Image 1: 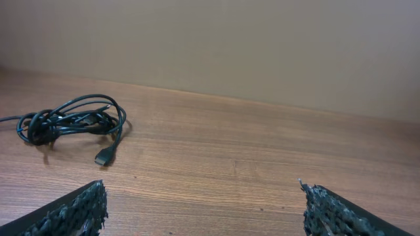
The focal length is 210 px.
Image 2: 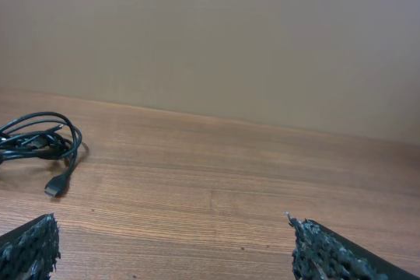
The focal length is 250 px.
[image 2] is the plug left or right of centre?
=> left
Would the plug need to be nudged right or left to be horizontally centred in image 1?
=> right
